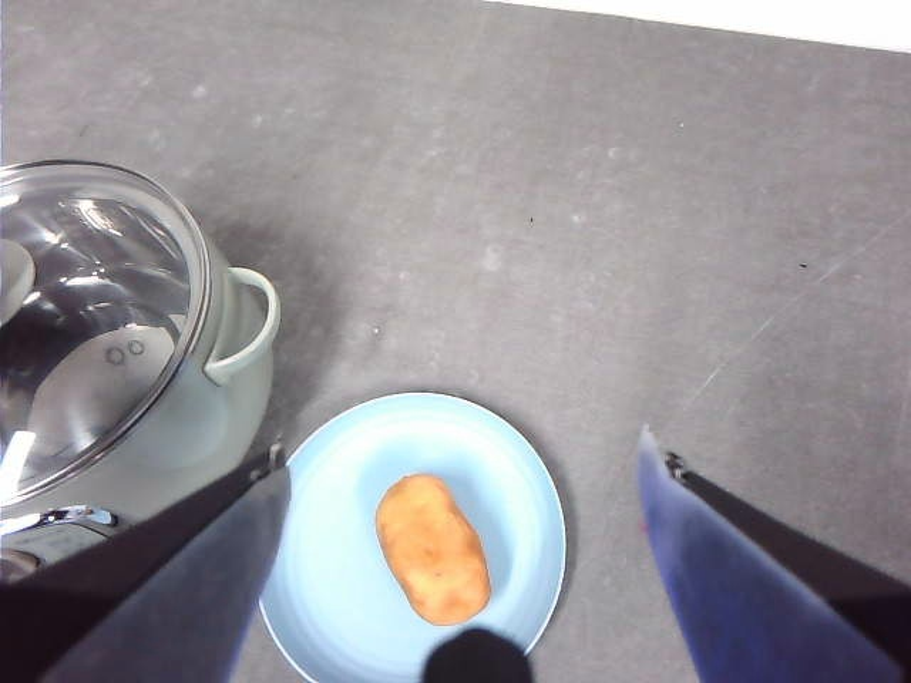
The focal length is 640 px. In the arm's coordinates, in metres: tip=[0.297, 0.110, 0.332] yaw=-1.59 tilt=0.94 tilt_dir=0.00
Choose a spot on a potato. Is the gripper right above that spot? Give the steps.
Potato: at (432, 548)
Spot straight below the gripper: (473, 652)
Gap right in the image ≈ -0.024 m
Gap up in the image ≈ 0.049 m
Image right, in the arm's axes = (cos(yaw), sin(yaw)) = (cos(-1.59), sin(-1.59)) = (-0.019, -1.000)
Image up, in the arm's axes = (-sin(yaw), cos(yaw)) = (1.000, -0.019)
Move = gap right × image right + gap up × image up = -0.024 × (-0.019, -1.000) + 0.049 × (1.000, -0.019) = (0.049, 0.023) m
New position = tip + move = (0.297, 0.110) + (0.049, 0.023) = (0.346, 0.133) m
Length of the move = √(0.049² + 0.023²) = 0.054 m
Lined up (within 0.02 m)? 0.054 ≥ 0.02, so no
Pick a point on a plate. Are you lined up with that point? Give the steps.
Plate: at (483, 456)
Spot straight below the gripper: (473, 652)
Gap right in the image ≈ 0.007 m
Gap up in the image ≈ 0.124 m
Image right, in the arm's axes = (cos(yaw), sin(yaw)) = (cos(-1.59), sin(-1.59)) = (-0.019, -1.000)
Image up, in the arm's axes = (-sin(yaw), cos(yaw)) = (1.000, -0.019)
Move = gap right × image right + gap up × image up = 0.007 × (-0.019, -1.000) + 0.124 × (1.000, -0.019) = (0.124, -0.009) m
New position = tip + move = (0.297, 0.110) + (0.124, -0.009) = (0.421, 0.101) m
Length of the move = √(0.124² + (-0.009)²) = 0.124 m
Lined up (within 0.02 m)? 0.124 ≥ 0.02, so no
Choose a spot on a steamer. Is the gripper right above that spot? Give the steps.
Steamer: at (214, 413)
Spot straight below the gripper: (473, 652)
Gap right in the image ≈ -0.154 m
Gap up in the image ≈ 0.116 m
Image right, in the arm's axes = (cos(yaw), sin(yaw)) = (cos(-1.59), sin(-1.59)) = (-0.019, -1.000)
Image up, in the arm's axes = (-sin(yaw), cos(yaw)) = (1.000, -0.019)
Move = gap right × image right + gap up × image up = -0.154 × (-0.019, -1.000) + 0.116 × (1.000, -0.019) = (0.119, 0.152) m
New position = tip + move = (0.297, 0.110) + (0.119, 0.152) = (0.416, 0.262) m
Length of the move = √(0.119² + 0.152²) = 0.193 m
Lined up (within 0.02 m)? 0.193 ≥ 0.02, so no
